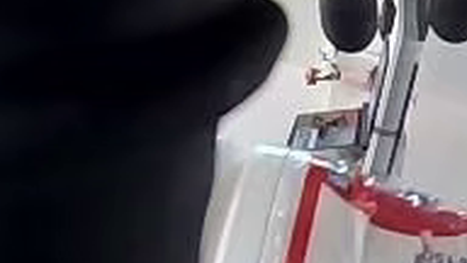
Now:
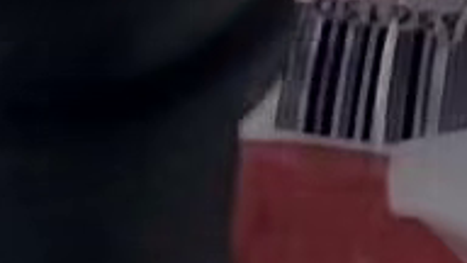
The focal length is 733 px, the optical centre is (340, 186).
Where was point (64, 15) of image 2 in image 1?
on the gripper
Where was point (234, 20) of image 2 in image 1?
on the gripper
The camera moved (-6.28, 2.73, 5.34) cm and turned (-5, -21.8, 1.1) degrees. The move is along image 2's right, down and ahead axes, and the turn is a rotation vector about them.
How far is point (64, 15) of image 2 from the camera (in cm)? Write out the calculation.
Same point in image 1: it moves with the camera, so can't triangulate
Estimated depth: about 5.2 cm
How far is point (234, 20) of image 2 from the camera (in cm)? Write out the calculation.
Same point in image 1: it moves with the camera, so can't triangulate
Estimated depth: about 6.1 cm
